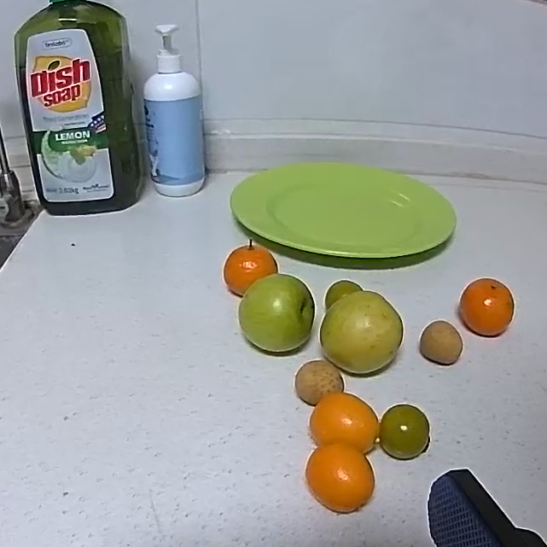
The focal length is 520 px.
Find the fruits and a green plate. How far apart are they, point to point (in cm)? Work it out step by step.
Fruits: at (354, 359), depth ≈ 30.7 cm
Green plate: at (343, 209), depth ≈ 51.3 cm
Difference in the image plane ≈ 14.6 cm
Depth difference = 51.3 - 30.7 = 20.6 cm
Straight-line distance = √(difference in the image plane² + depth difference²) = √(14.6² + 20.6²) = 25.2 cm
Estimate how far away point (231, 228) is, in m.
0.497
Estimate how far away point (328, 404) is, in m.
0.268
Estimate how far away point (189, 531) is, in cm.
24.1
